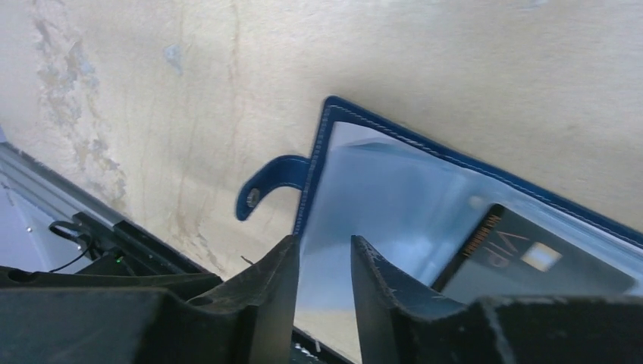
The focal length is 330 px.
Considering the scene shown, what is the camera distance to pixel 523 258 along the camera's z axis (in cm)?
13.5

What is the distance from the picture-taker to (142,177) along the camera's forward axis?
0.281m

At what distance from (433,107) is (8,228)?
63.9cm

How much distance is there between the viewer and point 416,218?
153 millimetres

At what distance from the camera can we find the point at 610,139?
0.111 m

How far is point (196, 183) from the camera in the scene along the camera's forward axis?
0.245 metres

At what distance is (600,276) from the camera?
0.125 m

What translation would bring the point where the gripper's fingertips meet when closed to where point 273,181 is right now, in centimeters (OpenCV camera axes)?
(-2.9, -2.9, 3.7)

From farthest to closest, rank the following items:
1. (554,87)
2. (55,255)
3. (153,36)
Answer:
(55,255) > (153,36) > (554,87)

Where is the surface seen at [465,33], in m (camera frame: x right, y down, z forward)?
(0.050, -0.056, 0.119)

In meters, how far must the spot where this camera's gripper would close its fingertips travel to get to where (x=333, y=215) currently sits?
0.027

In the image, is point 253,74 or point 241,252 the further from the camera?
point 241,252

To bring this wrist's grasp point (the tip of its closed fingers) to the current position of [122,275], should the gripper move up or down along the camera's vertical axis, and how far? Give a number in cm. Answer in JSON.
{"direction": "down", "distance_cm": 6.3}

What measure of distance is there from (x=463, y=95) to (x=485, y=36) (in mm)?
22

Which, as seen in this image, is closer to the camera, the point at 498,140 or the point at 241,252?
the point at 498,140

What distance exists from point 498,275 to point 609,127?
0.071 m

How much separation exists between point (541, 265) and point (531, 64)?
79 millimetres

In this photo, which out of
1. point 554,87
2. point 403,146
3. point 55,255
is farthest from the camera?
point 55,255

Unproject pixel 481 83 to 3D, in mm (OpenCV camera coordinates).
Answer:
(58, -39, 123)

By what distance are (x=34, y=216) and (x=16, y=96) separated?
0.747ft

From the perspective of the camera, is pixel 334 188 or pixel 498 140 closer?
pixel 498 140

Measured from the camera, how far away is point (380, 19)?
13.2 centimetres

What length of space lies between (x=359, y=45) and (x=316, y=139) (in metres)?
0.050

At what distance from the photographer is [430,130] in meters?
0.141

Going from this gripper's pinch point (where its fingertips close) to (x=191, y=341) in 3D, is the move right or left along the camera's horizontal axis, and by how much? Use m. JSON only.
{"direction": "left", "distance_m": 0.017}

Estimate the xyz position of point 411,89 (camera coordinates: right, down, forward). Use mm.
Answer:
(35, -40, 137)

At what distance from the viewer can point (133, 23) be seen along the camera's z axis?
20.6 centimetres
